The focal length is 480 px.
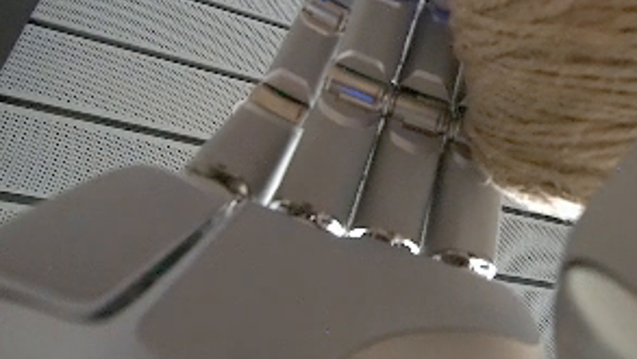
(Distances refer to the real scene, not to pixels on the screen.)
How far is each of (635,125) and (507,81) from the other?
0.99 inches

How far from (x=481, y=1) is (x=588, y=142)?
0.033 metres

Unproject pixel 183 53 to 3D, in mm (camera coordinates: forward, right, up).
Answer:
(1407, -342, 320)

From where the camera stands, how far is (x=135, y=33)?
55.08 inches

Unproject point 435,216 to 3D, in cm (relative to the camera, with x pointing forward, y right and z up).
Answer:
(10.6, 2.6, -0.8)

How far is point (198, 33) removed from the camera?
1436mm

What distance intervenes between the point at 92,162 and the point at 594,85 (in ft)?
4.335

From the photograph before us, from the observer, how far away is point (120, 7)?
4.636ft

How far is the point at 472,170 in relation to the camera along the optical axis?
105mm

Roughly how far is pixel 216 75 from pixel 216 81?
19mm

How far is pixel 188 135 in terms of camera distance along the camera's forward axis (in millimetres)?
1344

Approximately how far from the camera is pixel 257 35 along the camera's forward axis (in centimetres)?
147.3

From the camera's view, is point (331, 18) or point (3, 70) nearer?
point (331, 18)

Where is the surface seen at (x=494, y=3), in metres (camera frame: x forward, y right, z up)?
(0.085, 0.033, 0.031)

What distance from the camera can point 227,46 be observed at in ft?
4.724

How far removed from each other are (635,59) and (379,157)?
2.17 inches

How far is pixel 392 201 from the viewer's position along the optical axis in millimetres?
103

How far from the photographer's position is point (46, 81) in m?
1.318
